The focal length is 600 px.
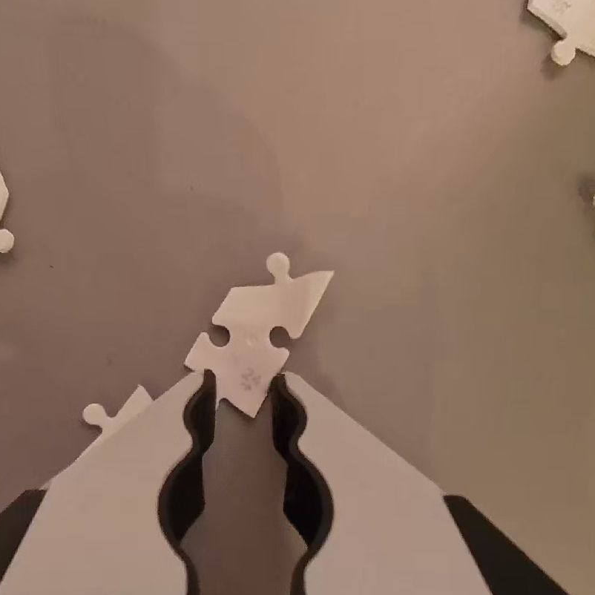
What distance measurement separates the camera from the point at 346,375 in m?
0.155

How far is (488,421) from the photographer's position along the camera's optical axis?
0.512ft

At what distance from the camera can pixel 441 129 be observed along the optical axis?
0.169 metres

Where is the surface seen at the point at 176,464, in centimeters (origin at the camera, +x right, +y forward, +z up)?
(-2.0, 9.5, -2.8)

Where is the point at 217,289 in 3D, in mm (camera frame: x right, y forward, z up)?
(-21, 157, 0)

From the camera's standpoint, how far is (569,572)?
0.495ft

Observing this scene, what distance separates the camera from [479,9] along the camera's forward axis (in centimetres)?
17.5

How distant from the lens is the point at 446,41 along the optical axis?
6.81 inches

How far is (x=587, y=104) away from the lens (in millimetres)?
173

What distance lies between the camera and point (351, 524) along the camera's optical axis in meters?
0.084

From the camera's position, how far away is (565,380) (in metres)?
0.159
